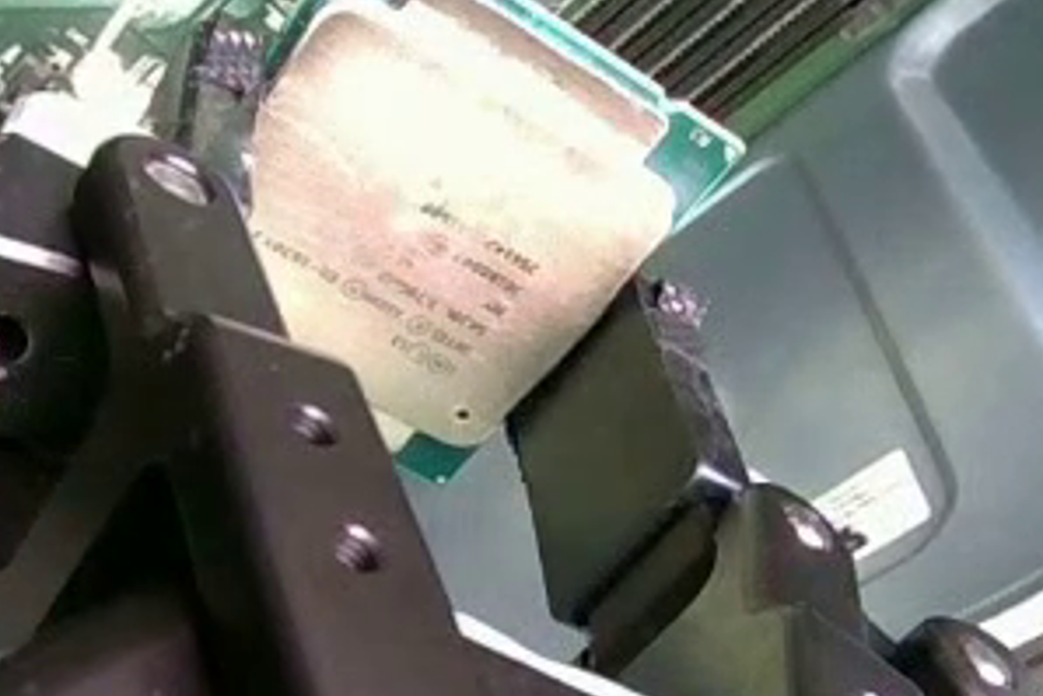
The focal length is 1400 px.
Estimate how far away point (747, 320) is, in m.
0.267
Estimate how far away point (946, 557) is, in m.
0.202
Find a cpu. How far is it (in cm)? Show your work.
Location: (446, 148)
Opposite edges: (264, 92), (594, 316)
Size in pixels = √((594 - 264)² + (316 - 92)²) = 399 px
True size ≈ 4.3 cm
Depth = focal length · true size / size in pixels = 1400 · 4.3 / 399 = 15.1 cm
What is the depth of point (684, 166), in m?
0.150
